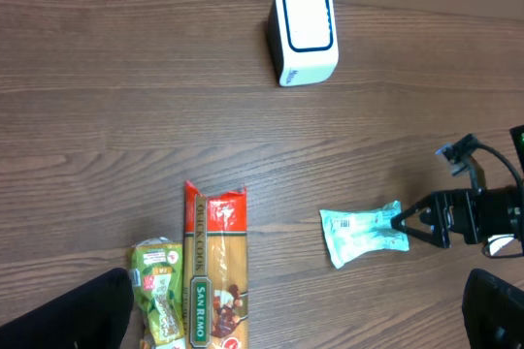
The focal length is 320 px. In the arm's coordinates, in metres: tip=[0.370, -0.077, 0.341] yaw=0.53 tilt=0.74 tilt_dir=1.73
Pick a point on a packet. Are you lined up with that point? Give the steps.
Packet: at (214, 242)
Where the gripper would land if lowered vertically: (211, 257)
Error right in the picture ≈ 0.003 m
Error up in the picture ≈ 0.017 m
Picture right, in the arm's axes = (cos(yaw), sin(yaw)) = (cos(0.53), sin(0.53)) = (0.863, 0.506)
Picture up, in the arm's axes = (-sin(yaw), cos(yaw)) = (-0.506, 0.863)
Move = error right × picture right + error up × picture up = 0.003 × (0.863, 0.506) + 0.017 × (-0.506, 0.863) = (-0.006, 0.016) m
Target = tip + move = (0.370, -0.077) + (-0.006, 0.016) = (0.364, -0.061) m
Distance to move = √((-0.006)² + 0.016²) = 0.017 m
Lined up (within 0.02 m)? 0.017 < 0.02, so yes
